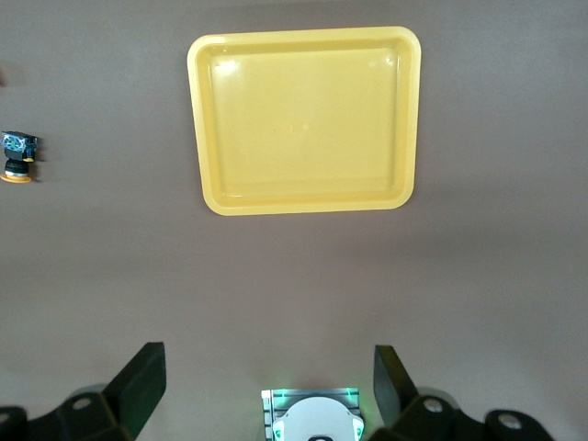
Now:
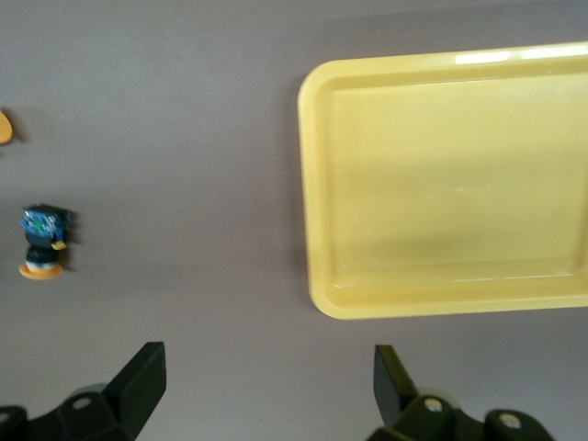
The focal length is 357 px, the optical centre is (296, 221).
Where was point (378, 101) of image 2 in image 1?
[244, 64]
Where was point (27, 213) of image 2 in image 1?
[5, 135]
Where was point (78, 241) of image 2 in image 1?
[43, 159]
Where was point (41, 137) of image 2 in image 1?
[15, 82]
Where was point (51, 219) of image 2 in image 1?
[23, 140]
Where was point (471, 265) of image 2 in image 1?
[317, 182]
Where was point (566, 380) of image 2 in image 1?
[391, 270]
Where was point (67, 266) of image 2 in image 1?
[35, 179]
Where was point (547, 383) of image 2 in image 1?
[379, 272]
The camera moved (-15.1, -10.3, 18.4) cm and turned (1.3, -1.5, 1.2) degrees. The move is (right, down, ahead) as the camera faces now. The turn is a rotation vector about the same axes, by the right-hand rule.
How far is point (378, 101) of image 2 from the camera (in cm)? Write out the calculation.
Match in image 1: (244, 64)
Lens distortion: small
Without the rotation = (244, 64) rotated by (-1.3, 1.5, -1.2) degrees = (251, 75)
Disparity in x = 251 - 378 = -127 px
Pixels from centre = 251 - 296 = -45 px
Depth = (focal length * move right - pixels from centre * move ahead) / disparity = (357 * (-15.1) - (-45) * 18.4) / (-127) = (-5390.7 - (-828)) / (-127) = -4562.7 / (-127) = 35.9 cm
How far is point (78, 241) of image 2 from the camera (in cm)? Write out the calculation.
Match in image 1: (43, 159)
Lens distortion: small
Without the rotation = (43, 159) rotated by (-1.3, 1.5, -1.2) degrees = (57, 173)
Disparity in y = 173 - 241 = -68 px
Pixels from centre = 173 - 221 = -48 px
Depth = (focal length * move down - pixels from centre * move ahead) / disparity = (357 * (-10.3) - (-48) * 18.4) / (-68) = (-3677.1 - (-883.2)) / (-68) = -2793.9 / (-68) = 41.1 cm
